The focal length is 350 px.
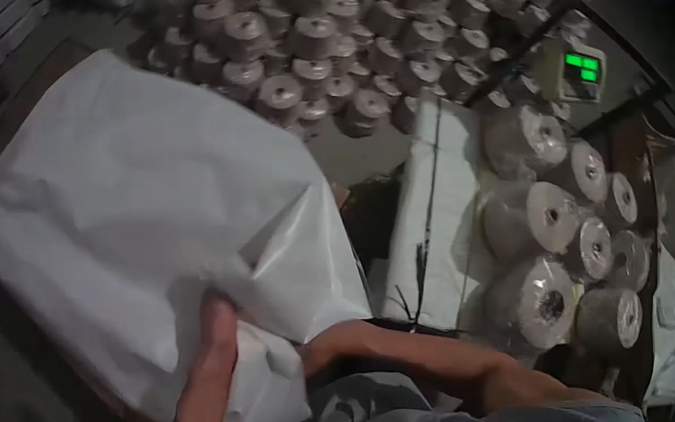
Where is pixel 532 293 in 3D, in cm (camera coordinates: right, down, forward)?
(41.5, 17.1, 64.0)

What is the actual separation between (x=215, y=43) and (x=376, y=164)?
102.9 cm

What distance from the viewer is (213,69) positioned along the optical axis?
4.811 feet

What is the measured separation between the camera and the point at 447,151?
86.8cm

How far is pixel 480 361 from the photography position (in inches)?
15.98

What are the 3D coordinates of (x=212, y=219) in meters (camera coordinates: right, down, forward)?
(-0.175, 0.011, 0.465)

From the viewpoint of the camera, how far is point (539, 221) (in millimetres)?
685

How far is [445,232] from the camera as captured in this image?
808 mm

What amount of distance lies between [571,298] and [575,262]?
8.8cm

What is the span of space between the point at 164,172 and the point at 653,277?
6.087 ft

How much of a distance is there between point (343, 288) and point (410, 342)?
16.2 cm

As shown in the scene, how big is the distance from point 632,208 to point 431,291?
2.476 ft

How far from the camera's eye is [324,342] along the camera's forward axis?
0.48 meters

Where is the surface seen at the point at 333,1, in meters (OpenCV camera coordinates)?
(-0.018, -0.994, 1.438)

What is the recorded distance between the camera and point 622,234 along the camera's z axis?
786mm

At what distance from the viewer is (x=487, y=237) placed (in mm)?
793

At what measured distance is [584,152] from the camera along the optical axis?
776 mm

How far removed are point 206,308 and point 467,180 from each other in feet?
2.33
